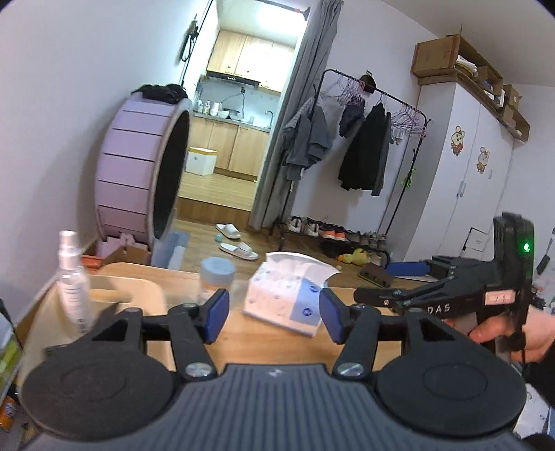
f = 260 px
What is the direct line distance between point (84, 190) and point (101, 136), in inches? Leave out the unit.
10.7
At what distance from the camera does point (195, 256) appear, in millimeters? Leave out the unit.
1512
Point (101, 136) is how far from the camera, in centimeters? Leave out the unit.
96.6
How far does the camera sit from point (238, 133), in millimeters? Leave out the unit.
3299
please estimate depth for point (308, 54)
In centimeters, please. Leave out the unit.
168.9
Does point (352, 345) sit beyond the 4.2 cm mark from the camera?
yes
